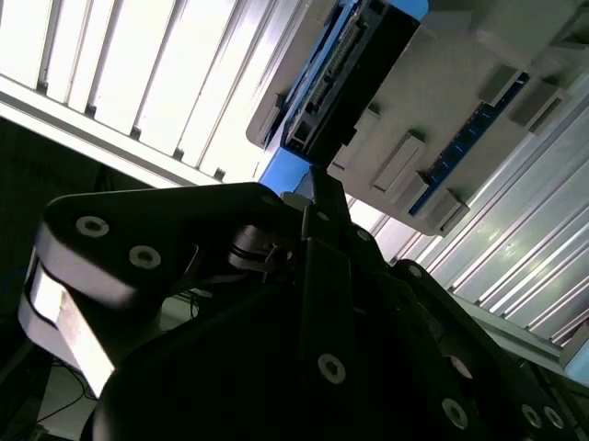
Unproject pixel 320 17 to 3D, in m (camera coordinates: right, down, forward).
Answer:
(0.020, -0.145, 0.261)

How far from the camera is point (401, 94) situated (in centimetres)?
28.6

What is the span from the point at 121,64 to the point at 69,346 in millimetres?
273

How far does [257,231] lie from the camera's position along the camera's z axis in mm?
106

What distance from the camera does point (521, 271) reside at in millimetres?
384

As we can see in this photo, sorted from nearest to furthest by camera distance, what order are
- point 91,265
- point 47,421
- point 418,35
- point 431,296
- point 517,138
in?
point 91,265 < point 431,296 < point 418,35 < point 517,138 < point 47,421

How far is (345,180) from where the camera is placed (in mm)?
324

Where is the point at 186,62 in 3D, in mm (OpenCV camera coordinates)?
(-84, -123, 285)

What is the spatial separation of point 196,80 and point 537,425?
11.63 inches

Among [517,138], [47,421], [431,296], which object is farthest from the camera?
[47,421]

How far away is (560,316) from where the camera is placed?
0.418m

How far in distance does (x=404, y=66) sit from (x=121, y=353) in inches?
10.93

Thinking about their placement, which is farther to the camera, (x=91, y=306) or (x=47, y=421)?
(x=47, y=421)

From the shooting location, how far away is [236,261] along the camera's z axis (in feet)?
0.351

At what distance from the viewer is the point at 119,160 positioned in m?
0.327

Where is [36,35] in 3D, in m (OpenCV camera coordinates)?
(-0.197, -0.141, 0.276)

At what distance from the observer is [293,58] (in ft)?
0.901

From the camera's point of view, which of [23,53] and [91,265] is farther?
[23,53]

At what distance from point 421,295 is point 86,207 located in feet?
0.315

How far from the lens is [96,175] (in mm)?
1222

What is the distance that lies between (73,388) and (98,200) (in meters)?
1.919

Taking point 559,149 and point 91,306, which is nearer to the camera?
point 91,306

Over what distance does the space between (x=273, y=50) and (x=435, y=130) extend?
14.6 centimetres
